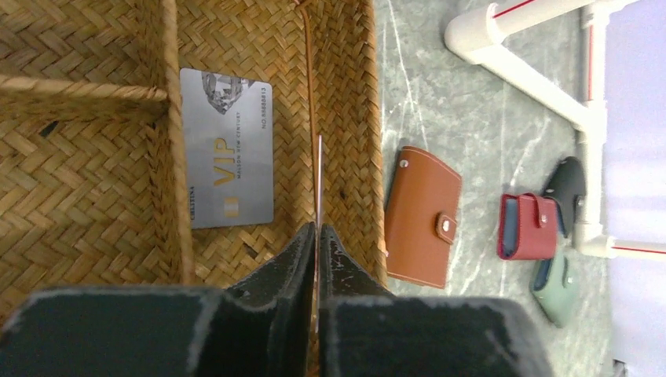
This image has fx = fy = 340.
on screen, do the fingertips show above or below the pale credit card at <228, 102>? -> below
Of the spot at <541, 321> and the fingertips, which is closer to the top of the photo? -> the fingertips
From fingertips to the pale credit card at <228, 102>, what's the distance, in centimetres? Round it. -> 10
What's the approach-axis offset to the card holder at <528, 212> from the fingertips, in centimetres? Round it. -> 14
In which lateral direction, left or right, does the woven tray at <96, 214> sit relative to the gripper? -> left
